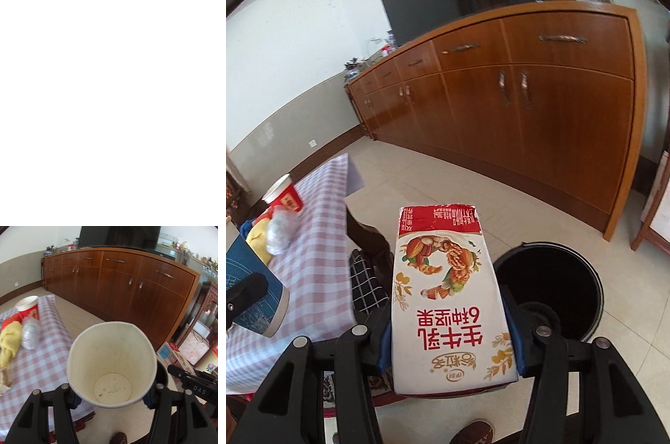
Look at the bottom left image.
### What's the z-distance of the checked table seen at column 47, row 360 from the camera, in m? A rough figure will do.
Approx. 0.18 m

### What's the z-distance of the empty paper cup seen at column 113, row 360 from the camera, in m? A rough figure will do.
Approx. 0.12 m

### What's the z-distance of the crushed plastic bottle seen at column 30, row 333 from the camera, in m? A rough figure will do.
Approx. 0.17 m

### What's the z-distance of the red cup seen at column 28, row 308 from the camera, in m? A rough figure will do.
Approx. 0.21 m

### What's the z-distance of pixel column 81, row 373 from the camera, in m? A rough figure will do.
Approx. 0.09 m

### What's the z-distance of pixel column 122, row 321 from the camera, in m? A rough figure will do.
Approx. 0.95 m

